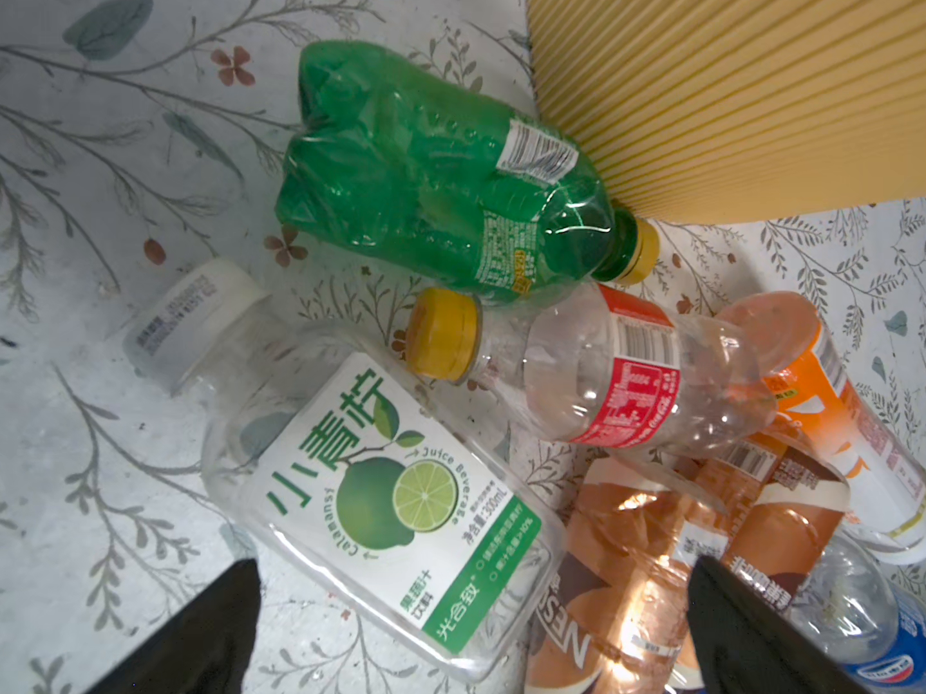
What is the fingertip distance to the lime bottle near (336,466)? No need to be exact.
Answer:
6 cm
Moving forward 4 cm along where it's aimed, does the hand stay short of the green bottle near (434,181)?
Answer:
yes
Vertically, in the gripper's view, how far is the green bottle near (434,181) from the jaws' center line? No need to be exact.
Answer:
7 cm up
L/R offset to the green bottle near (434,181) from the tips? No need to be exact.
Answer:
1 cm left
